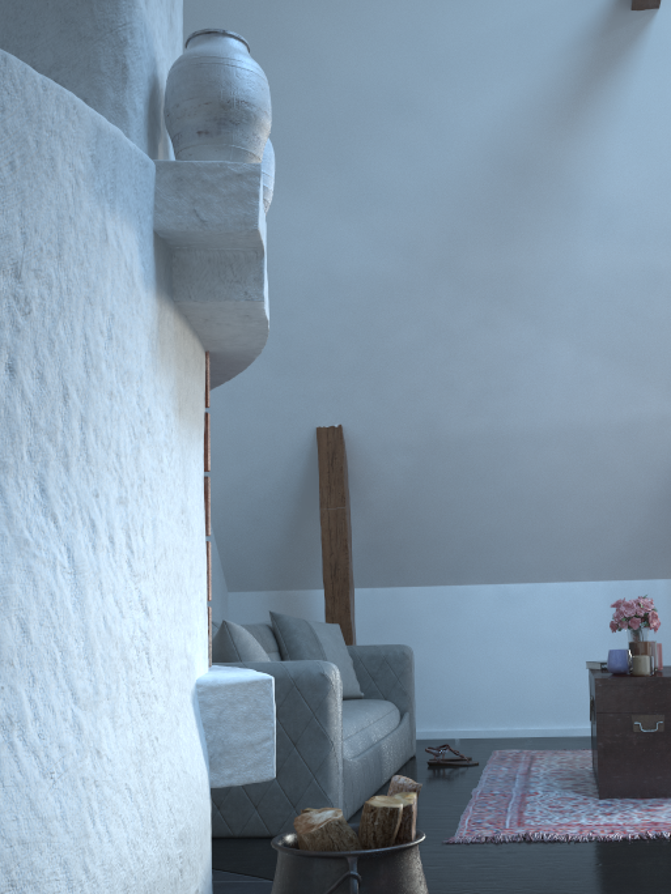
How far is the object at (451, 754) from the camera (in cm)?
610.8
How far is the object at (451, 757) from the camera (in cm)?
594.9
